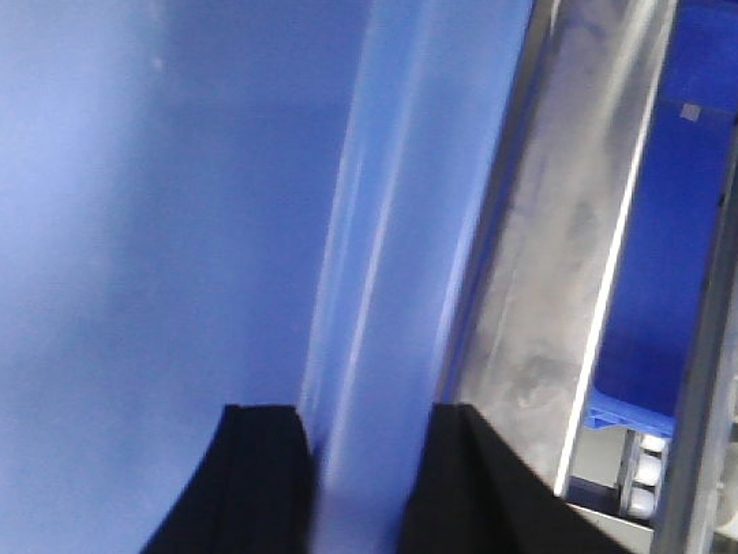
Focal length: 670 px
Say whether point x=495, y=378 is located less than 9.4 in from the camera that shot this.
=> Yes
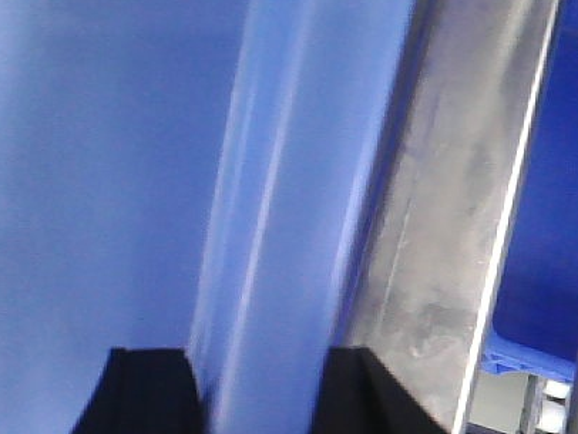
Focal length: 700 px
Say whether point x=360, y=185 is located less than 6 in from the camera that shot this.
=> Yes
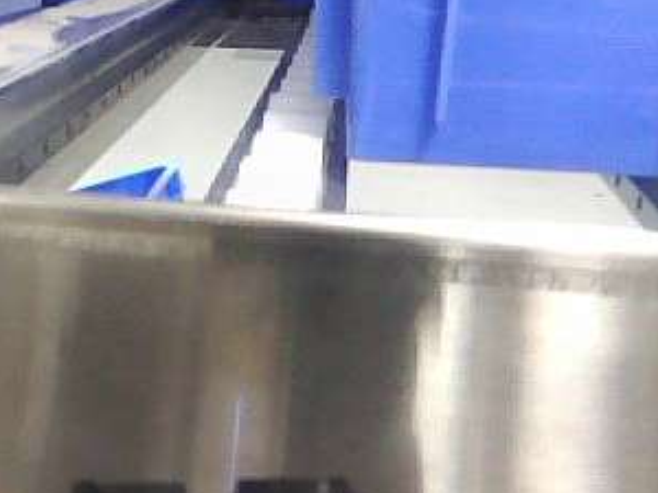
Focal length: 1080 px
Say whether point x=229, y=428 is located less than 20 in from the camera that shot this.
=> Yes
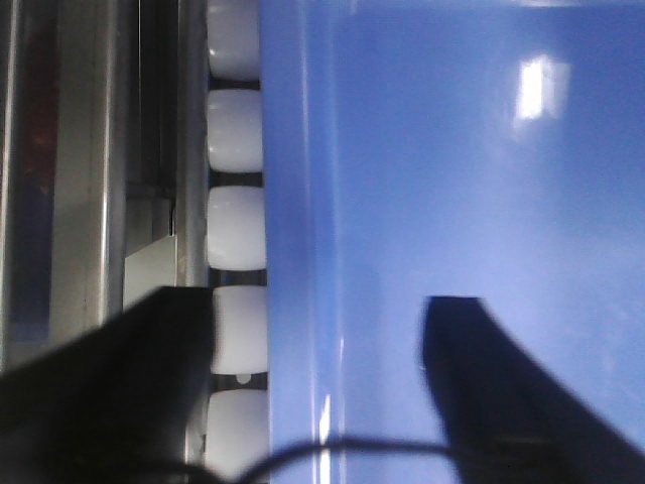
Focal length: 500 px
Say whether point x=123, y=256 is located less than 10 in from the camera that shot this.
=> Yes
